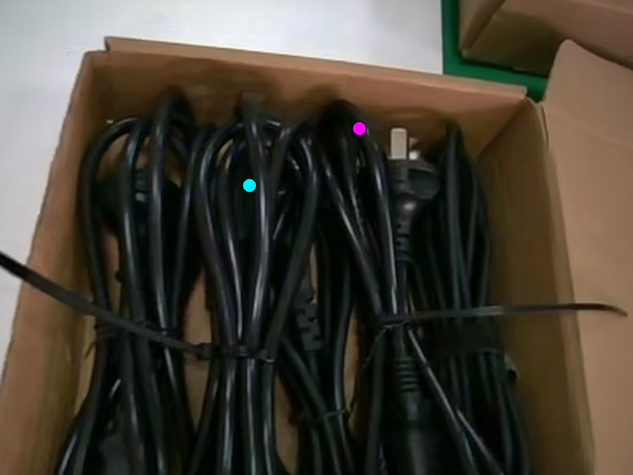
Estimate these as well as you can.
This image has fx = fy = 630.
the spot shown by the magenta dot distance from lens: 0.26 meters
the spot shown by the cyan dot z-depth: 0.24 meters
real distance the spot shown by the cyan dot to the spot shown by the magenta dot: 0.06 meters
